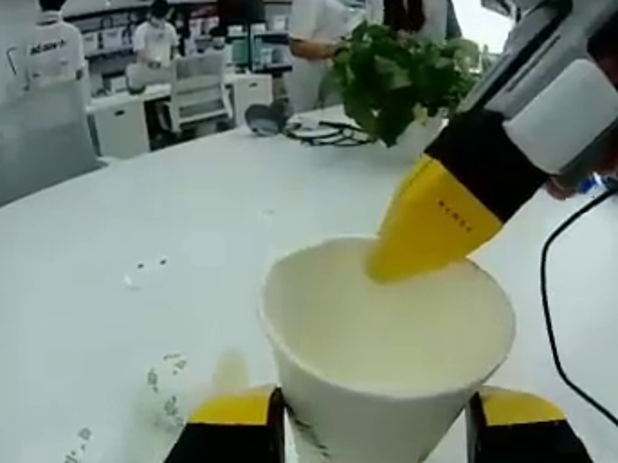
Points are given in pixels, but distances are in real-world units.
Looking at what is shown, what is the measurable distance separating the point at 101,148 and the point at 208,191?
7.116ft

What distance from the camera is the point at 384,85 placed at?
67.8 cm

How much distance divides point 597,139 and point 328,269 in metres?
0.091

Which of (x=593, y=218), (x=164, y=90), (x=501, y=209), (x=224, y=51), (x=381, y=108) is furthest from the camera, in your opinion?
(x=224, y=51)

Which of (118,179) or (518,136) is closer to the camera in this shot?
(518,136)

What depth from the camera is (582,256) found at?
0.435 meters

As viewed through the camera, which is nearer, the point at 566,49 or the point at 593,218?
the point at 566,49

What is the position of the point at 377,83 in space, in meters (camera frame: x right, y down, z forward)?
(0.128, -0.290, 0.700)

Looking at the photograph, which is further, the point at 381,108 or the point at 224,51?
the point at 224,51

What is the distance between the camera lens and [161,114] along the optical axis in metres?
2.804

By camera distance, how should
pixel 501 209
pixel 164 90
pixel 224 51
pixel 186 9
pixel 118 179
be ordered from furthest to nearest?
pixel 186 9 > pixel 224 51 > pixel 164 90 > pixel 118 179 > pixel 501 209

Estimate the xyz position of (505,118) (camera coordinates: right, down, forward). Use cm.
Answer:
(5.5, -3.2, 9.4)

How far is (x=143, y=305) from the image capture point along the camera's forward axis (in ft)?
1.372

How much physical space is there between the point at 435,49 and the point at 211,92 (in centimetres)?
256.9

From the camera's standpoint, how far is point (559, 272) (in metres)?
0.412

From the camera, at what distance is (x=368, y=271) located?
12.3 cm

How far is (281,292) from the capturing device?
0.108 meters

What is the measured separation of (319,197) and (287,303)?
0.565 meters

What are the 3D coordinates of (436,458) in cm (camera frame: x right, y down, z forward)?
(8.7, 17.0, 23.4)

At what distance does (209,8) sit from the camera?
4439 mm

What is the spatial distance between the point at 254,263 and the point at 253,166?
1.319ft

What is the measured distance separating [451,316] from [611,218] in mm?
642

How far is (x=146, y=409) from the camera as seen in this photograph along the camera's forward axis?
0.225m
